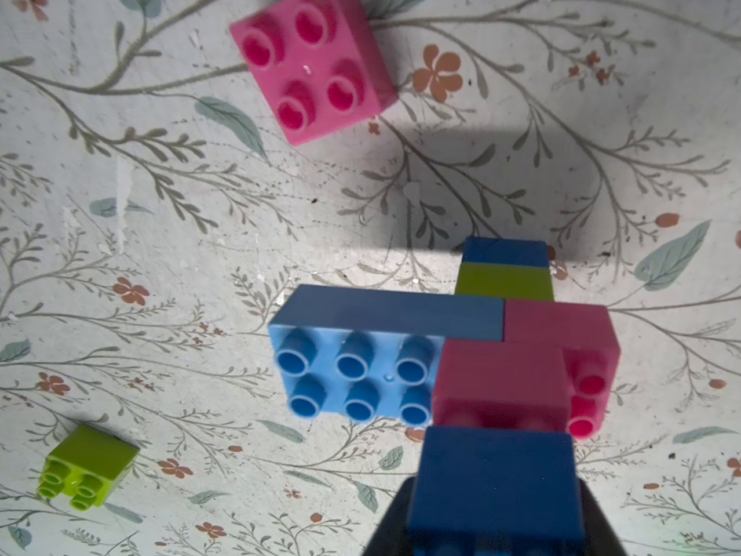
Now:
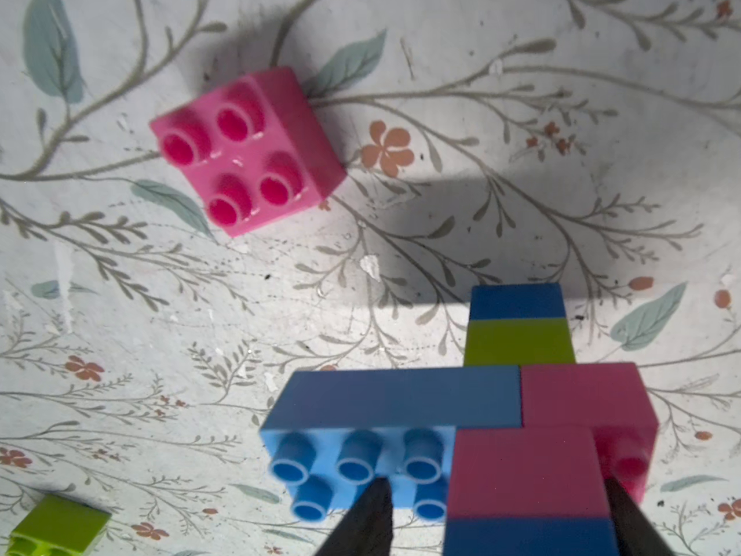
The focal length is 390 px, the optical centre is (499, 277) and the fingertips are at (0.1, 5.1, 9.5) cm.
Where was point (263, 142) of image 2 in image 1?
[333, 47]
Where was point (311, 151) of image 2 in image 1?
[372, 65]
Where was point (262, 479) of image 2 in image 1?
[288, 415]
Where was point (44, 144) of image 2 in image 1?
[119, 58]
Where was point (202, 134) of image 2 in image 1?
[278, 36]
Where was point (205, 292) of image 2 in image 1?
[254, 215]
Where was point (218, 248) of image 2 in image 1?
[270, 169]
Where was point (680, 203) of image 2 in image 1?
[709, 138]
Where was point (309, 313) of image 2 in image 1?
[350, 240]
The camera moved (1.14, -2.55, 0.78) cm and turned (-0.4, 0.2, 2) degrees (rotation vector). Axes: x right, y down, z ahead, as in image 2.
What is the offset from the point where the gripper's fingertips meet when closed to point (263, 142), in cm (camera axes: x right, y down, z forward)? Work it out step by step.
Same point in image 1: (333, 47)
Lens distortion: small, but non-square pixels can throw off triangulation
Depth by eye ~ 9.8 cm
Right of the camera ~ -5.9 cm
Down from the camera ~ -3.2 cm
From the fingertips = (right, down, depth) - fingertips = (-5.9, -3.2, 9.8) - (0.1, 5.1, 9.5) = (-6.0, -8.3, 0.3) cm
Would the fingertips close on that exact spot? no
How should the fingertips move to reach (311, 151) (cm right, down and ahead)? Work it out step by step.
Same point in image 1: (372, 65)
Lens distortion: small
Without the rotation = (372, 65) rotated by (0.4, -0.2, -2) degrees = (363, 66)
Shift in y = 66 - 151 = -85 px
Pixels from centre = 66 - 277 = -211 px
Depth = (focal length * move down - pixels from centre * move ahead) / shift = (390 * (-2.55) - (-211) * 0.78) / (-85) = (-994.5 - (-164.58)) / (-85) = -829.92 / (-85) = 9.8 cm
Right of the camera ~ -4.7 cm
Down from the camera ~ -2.9 cm
From the fingertips = (right, down, depth) - fingertips = (-4.7, -2.9, 9.8) - (0.1, 5.1, 9.5) = (-4.8, -8.0, 0.3) cm
Would the fingertips close on that exact spot? no
